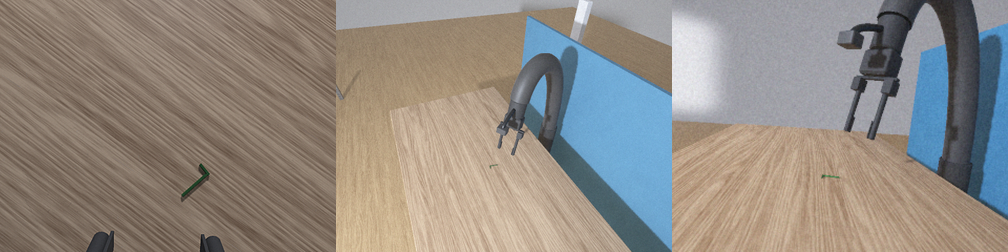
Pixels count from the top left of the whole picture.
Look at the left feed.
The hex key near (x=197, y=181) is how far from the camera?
Estimated at 262mm.
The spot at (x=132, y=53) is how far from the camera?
Estimated at 278mm.
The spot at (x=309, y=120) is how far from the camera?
Estimated at 283mm.
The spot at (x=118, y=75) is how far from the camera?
Estimated at 273mm.
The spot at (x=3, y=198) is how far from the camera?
Estimated at 249mm.
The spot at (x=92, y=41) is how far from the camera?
Estimated at 276mm.
